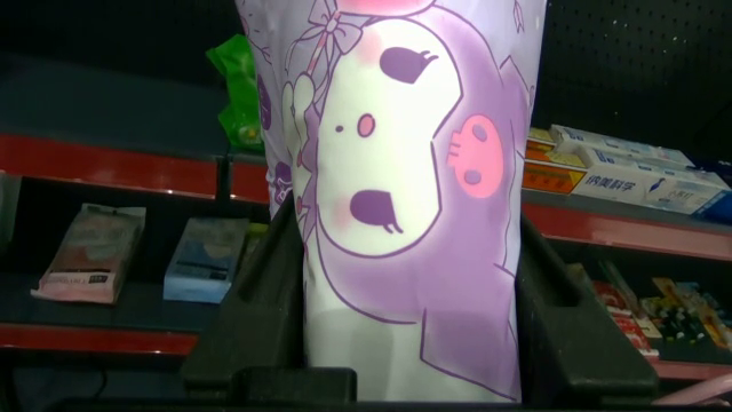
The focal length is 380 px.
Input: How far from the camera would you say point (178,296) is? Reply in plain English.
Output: Point (178,296) has a depth from the camera of 70.4 cm.
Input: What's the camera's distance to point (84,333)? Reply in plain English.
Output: The distance between the lens and point (84,333) is 65.4 cm.
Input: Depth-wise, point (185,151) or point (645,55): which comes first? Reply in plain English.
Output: Of point (185,151) and point (645,55), the camera is closer to point (185,151).
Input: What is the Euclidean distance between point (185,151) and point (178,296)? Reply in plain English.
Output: A straight line from point (185,151) to point (178,296) would be 42.1 cm long.
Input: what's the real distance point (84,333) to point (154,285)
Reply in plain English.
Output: A string stretched from point (84,333) to point (154,285) would measure 12.9 cm.
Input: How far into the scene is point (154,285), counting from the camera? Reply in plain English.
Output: Relative to the camera, point (154,285) sits at a depth of 72.1 cm.
